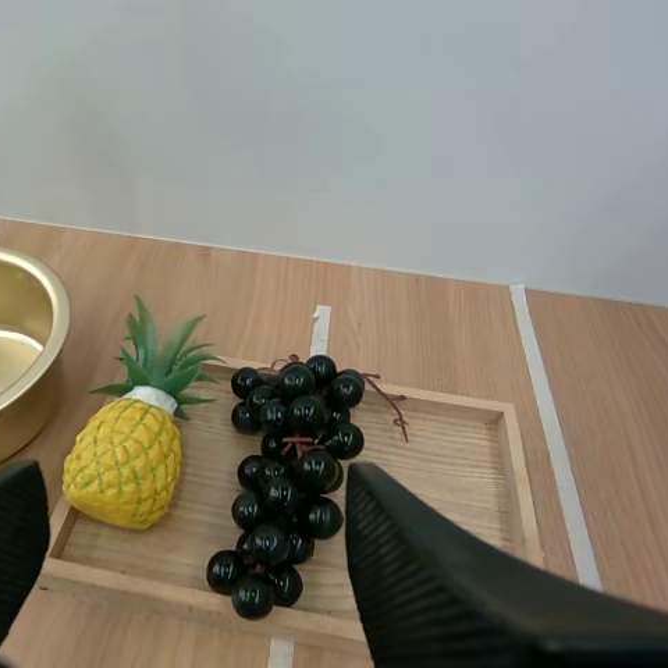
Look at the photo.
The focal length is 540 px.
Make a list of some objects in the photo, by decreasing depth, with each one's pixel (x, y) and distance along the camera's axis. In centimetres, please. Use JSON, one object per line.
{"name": "wooden tray", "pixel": [464, 457], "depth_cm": 34.2}
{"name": "black grape bunch", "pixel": [301, 411], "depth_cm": 28.8}
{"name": "yellow toy pineapple", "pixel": [123, 468], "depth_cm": 26.7}

